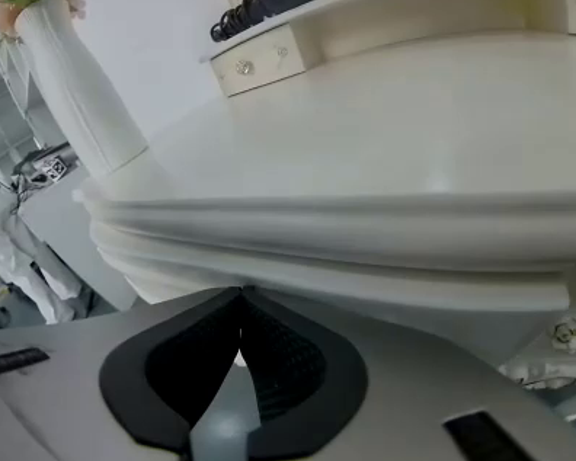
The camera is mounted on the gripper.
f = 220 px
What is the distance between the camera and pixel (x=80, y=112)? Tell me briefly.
Pixel (x=80, y=112) sits about 0.150 metres away.
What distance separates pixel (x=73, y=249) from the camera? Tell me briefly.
Around 0.710 metres.
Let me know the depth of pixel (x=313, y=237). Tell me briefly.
0.071 metres.
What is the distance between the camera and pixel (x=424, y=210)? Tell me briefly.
Looks like 0.053 metres.
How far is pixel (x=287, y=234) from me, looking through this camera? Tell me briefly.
0.075 metres, roughly.
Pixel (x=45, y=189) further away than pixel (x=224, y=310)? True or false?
true
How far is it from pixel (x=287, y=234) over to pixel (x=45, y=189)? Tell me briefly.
1.094 metres or so.
